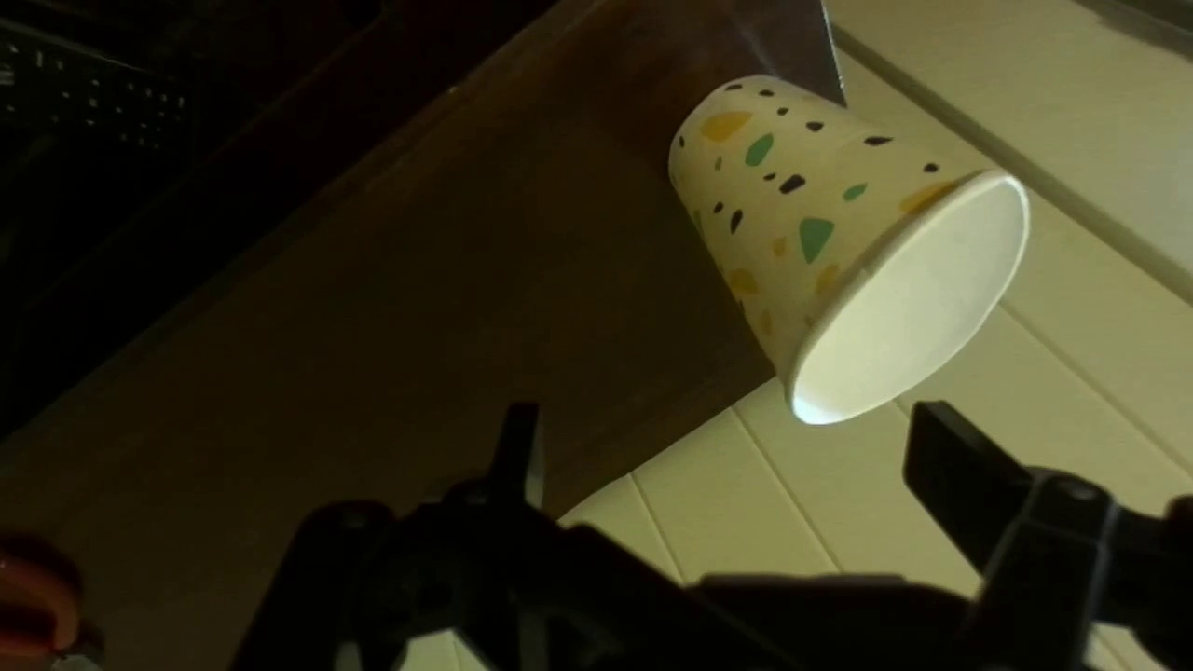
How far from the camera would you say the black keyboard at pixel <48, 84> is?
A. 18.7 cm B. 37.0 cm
B
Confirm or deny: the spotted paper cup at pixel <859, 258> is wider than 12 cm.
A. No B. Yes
A
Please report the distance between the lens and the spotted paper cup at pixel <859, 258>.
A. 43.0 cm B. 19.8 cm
B
